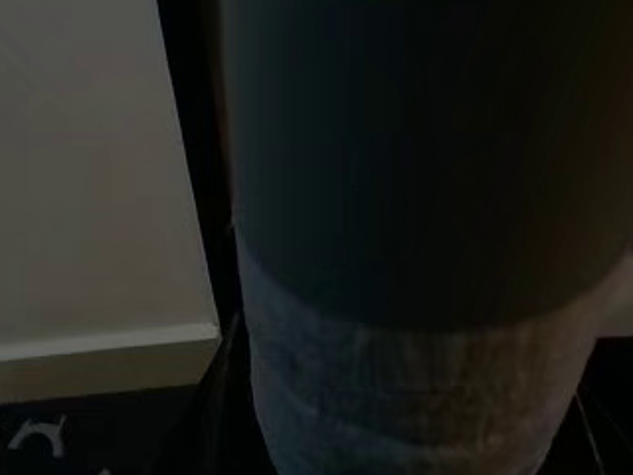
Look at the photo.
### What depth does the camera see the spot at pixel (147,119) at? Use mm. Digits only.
670

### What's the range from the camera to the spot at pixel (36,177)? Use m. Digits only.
0.71

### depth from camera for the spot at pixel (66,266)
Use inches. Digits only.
31

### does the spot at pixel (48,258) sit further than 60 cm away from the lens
yes

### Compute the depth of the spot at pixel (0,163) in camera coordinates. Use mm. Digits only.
689

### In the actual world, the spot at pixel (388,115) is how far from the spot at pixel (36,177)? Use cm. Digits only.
70

